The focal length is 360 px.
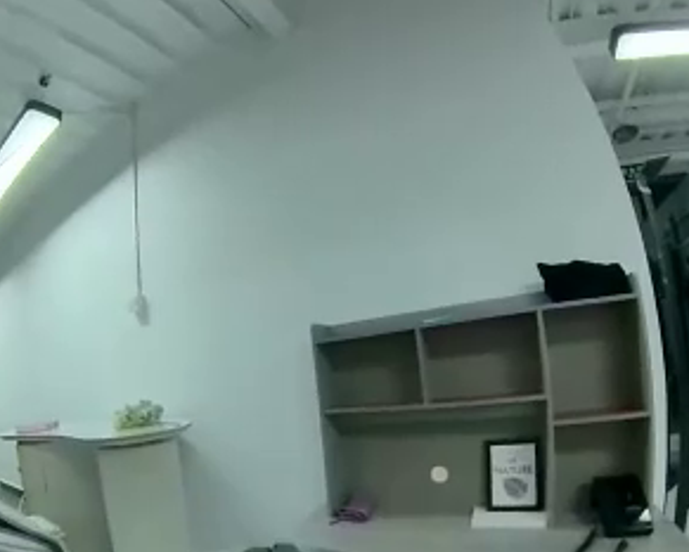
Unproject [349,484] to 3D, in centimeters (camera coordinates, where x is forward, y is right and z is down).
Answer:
(103.4, 3.6, 66.5)

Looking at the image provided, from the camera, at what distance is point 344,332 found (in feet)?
3.71

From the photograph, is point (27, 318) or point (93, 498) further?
point (27, 318)

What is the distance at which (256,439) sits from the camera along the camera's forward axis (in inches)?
47.02

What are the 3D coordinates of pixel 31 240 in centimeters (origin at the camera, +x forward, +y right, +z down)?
(229.6, -247.3, -43.8)

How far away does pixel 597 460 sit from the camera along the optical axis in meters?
0.81

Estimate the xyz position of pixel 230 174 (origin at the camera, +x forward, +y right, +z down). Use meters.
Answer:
(1.487, -0.462, -0.444)

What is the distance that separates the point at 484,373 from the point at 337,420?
0.47 meters

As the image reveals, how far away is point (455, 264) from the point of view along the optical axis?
1080mm

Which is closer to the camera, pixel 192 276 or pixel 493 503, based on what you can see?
pixel 493 503

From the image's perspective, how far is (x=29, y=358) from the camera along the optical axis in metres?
2.06

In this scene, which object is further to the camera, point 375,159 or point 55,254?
point 55,254

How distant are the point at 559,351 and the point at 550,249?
0.28 meters

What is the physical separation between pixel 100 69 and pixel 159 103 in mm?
398

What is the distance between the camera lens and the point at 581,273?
2.935ft

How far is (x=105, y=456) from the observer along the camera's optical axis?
87.3cm

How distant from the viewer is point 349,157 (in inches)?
50.53

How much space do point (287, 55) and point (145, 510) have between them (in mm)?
1869

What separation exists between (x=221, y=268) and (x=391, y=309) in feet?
2.35

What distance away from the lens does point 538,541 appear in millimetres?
670

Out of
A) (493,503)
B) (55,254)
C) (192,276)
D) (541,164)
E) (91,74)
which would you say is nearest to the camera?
(493,503)

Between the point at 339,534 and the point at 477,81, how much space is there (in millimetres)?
1443

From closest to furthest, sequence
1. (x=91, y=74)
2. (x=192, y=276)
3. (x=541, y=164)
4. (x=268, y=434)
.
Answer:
1. (x=541, y=164)
2. (x=268, y=434)
3. (x=192, y=276)
4. (x=91, y=74)
